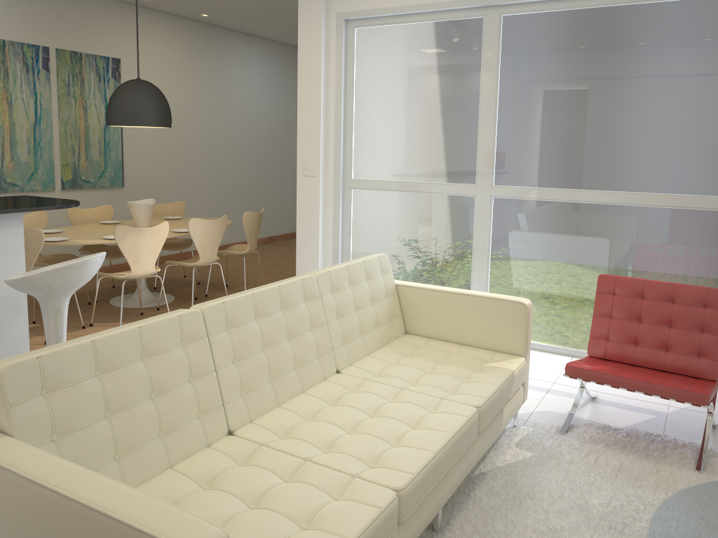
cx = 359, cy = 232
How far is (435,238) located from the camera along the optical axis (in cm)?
522

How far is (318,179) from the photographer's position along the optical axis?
555cm

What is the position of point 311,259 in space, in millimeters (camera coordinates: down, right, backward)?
(249, -433, -5681)

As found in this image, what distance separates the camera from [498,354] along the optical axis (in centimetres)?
340

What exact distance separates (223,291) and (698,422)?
4.62 meters

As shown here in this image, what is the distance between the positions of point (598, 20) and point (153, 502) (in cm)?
428

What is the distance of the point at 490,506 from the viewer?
2.70 meters

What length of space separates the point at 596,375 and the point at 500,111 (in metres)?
2.31

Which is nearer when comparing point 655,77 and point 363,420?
point 363,420

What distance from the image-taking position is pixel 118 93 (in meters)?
5.73

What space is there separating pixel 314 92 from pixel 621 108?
8.28 ft

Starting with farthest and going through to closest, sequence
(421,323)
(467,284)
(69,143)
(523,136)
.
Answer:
1. (69,143)
2. (467,284)
3. (523,136)
4. (421,323)

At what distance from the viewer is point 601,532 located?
2.53 m

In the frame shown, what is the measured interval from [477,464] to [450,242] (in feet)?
7.74

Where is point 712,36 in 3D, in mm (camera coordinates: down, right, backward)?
(-1288, 2328, -4085)

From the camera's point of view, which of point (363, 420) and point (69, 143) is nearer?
point (363, 420)

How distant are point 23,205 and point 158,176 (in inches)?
191

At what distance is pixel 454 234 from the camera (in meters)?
5.13

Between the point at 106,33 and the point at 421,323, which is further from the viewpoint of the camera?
the point at 106,33

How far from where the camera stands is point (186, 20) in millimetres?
8129

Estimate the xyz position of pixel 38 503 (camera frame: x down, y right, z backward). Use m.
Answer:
(0.65, -0.76, -1.48)

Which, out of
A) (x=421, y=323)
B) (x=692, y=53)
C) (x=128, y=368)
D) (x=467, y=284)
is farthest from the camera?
(x=467, y=284)

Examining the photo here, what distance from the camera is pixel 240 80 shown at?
9132 mm
